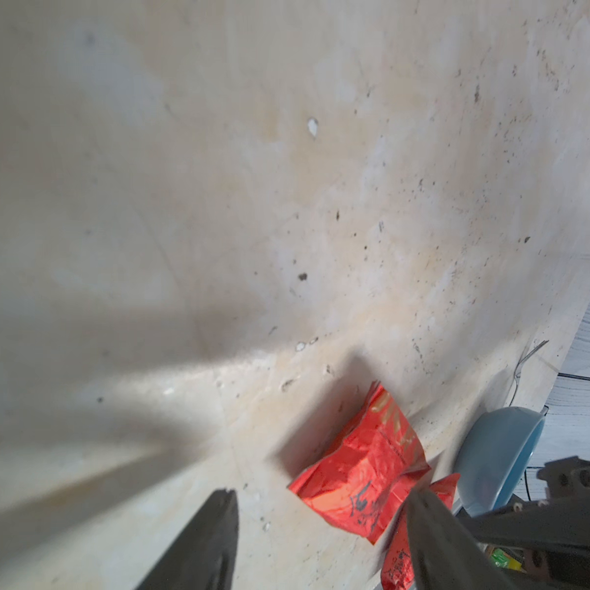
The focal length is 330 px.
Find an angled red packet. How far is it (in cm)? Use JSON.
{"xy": [356, 486], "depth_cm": 12.8}
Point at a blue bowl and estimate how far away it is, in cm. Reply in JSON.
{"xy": [497, 447], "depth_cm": 29.2}
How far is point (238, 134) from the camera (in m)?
0.076
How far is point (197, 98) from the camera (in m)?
0.068
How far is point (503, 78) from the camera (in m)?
0.144
